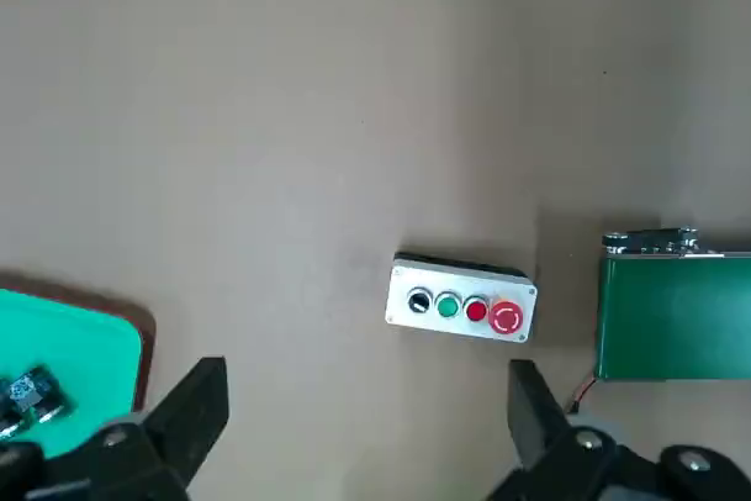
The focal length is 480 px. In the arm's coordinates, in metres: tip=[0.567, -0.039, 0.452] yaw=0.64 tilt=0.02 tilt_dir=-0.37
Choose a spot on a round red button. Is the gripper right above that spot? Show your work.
Round red button: pixel (506, 318)
Going straight down, the gripper lands at: (393, 201)
Gap right in the picture ≈ 0.127 m
Gap up in the picture ≈ -0.124 m
Picture right, in the arm's axes = (cos(yaw), sin(yaw)) = (cos(0.64), sin(0.64)) = (0.802, 0.597)
Picture up, in the arm's axes = (-sin(yaw), cos(yaw)) = (-0.597, 0.802)
Move = gap right × picture right + gap up × picture up = 0.127 × (0.802, 0.597) + (-0.124) × (-0.597, 0.802) = (0.176, -0.024) m
Goal = tip + move = (0.567, -0.039) + (0.176, -0.024) = (0.743, -0.063) m
Length of the move = √(0.176² + (-0.024)²) = 0.178 m
Lined up (within 0.02 m)? 0.178 ≥ 0.02, so no
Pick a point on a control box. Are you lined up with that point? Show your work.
Control box: pixel (437, 294)
Going straight down, the gripper lands at: (393, 201)
Gap right in the picture ≈ 0.051 m
Gap up in the picture ≈ -0.100 m
Picture right, in the arm's axes = (cos(yaw), sin(yaw)) = (cos(0.64), sin(0.64)) = (0.802, 0.597)
Picture up, in the arm's axes = (-sin(yaw), cos(yaw)) = (-0.597, 0.802)
Move = gap right × picture right + gap up × picture up = 0.051 × (0.802, 0.597) + (-0.100) × (-0.597, 0.802) = (0.101, -0.050) m
Goal = tip + move = (0.567, -0.039) + (0.101, -0.050) = (0.668, -0.089) m
Length of the move = √(0.101² + (-0.050)²) = 0.113 m
Lined up (within 0.02 m)? 0.113 ≥ 0.02, so no
